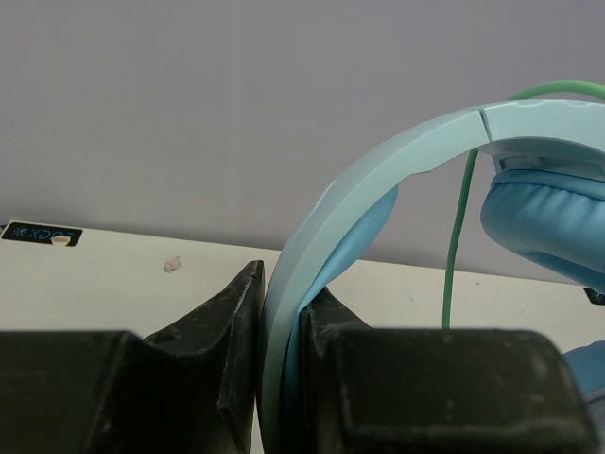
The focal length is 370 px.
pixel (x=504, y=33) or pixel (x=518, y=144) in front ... pixel (x=518, y=144)
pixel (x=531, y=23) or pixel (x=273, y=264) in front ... pixel (x=531, y=23)
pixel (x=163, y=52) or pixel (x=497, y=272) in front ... pixel (x=163, y=52)
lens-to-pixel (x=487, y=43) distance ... 36.2 centimeters
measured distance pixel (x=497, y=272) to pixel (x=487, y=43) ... 42.3 centimeters
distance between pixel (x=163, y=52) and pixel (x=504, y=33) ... 34.0 centimeters
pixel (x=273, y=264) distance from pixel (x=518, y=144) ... 49.9 centimeters
